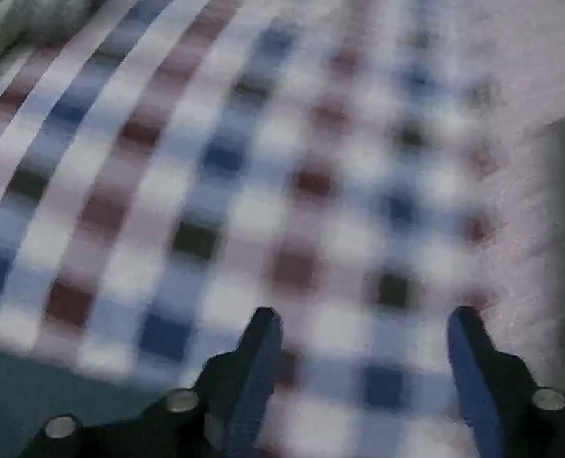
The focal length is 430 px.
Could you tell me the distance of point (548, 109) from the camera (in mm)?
266

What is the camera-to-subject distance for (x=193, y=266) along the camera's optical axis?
19.8cm

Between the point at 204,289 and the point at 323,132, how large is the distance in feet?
0.36

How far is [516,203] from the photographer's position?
0.749ft

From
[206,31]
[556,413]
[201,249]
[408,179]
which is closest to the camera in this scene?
[556,413]

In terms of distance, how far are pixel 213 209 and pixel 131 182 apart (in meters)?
0.05

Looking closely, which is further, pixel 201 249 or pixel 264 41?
pixel 264 41

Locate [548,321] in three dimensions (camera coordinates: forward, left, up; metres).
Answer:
(0.186, -0.132, -0.049)

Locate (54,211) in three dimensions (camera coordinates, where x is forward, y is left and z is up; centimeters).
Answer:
(19.9, 11.8, 0.7)

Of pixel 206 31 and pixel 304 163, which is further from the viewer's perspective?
pixel 206 31

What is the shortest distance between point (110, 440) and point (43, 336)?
0.399ft

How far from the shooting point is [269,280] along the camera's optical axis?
0.20 m

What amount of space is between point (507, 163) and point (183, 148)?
0.633 feet

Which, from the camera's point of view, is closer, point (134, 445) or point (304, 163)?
point (134, 445)

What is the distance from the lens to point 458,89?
263 millimetres

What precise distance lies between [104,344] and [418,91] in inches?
9.15

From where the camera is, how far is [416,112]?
9.88 inches

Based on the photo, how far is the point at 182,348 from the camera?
0.18 meters

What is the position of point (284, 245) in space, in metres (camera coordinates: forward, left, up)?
(0.208, -0.001, -0.008)

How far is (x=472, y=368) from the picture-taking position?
88 mm

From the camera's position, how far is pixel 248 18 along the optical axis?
279 mm

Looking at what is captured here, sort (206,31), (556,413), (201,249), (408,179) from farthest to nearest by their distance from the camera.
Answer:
(206,31) → (408,179) → (201,249) → (556,413)

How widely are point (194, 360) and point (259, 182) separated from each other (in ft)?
0.31
